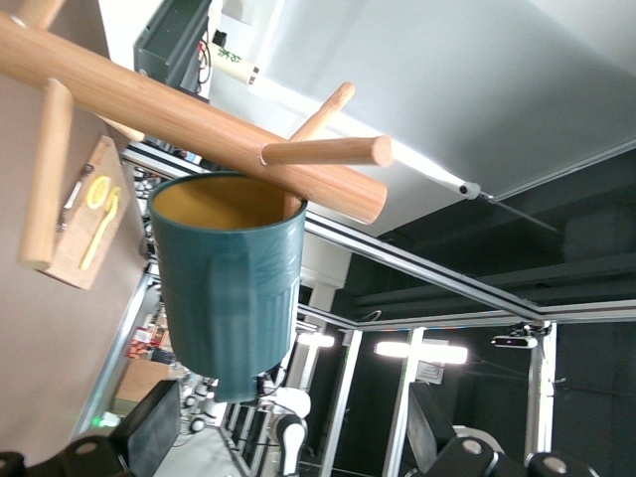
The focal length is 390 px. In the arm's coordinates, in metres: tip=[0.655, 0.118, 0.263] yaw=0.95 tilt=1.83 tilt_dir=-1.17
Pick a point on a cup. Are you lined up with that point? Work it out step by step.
Cup: pixel (226, 284)
Where the gripper would land if it went straight down: left of the picture
Offset right in the picture ≈ 0.012 m
Offset up in the picture ≈ -0.033 m
Picture right, in the arm's axes = (cos(yaw), sin(yaw)) = (cos(0.95), sin(0.95)) = (0.582, 0.813)
Picture up, in the arm's axes = (-sin(yaw), cos(yaw)) = (-0.813, 0.582)
Move = offset right * picture right + offset up * picture up = 0.012 * (0.582, 0.813) + (-0.033) * (-0.813, 0.582) = (0.034, -0.009) m
Target = tip + move = (0.655, 0.118) + (0.034, -0.009) = (0.689, 0.109) m
Distance to move = sqrt(0.034^2 + (-0.009)^2) = 0.035 m
Lined up (within 0.02 m)? 0.035 >= 0.02, so no
